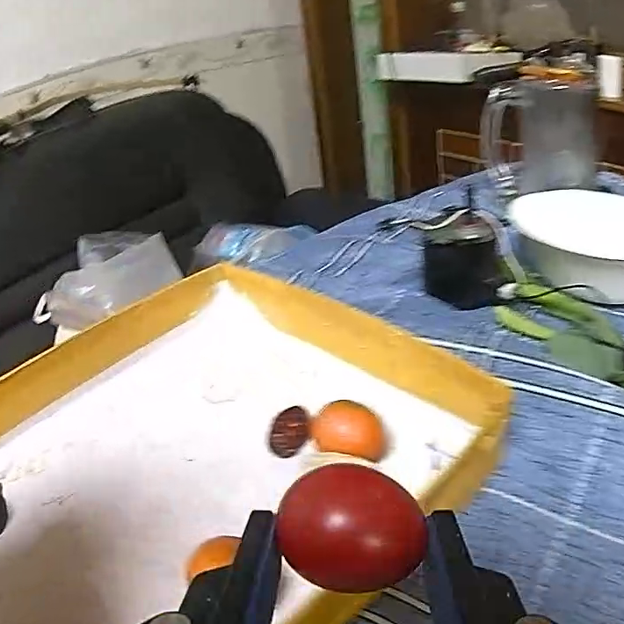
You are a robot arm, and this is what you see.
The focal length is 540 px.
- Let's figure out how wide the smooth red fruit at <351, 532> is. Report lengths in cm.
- 2.9 cm
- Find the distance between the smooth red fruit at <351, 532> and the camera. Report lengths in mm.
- 101 mm
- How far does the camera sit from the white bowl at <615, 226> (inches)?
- 15.8 in
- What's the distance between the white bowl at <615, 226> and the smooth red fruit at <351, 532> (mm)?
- 410 mm
